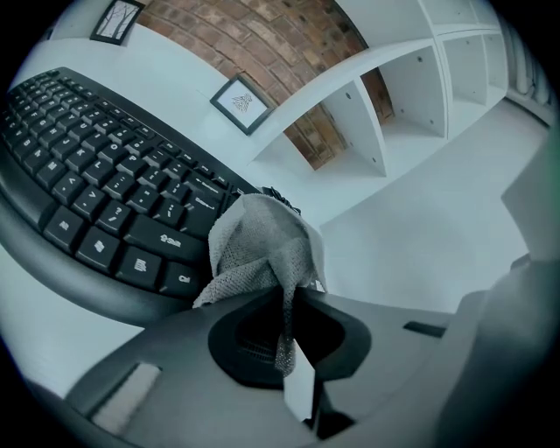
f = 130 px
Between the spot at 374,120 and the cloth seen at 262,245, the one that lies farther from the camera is the spot at 374,120.
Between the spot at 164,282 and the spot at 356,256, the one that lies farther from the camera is the spot at 356,256.
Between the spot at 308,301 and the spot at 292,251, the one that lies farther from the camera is the spot at 292,251.
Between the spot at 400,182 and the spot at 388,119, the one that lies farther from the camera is the spot at 388,119.
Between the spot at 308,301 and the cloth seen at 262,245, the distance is 5.5 cm.
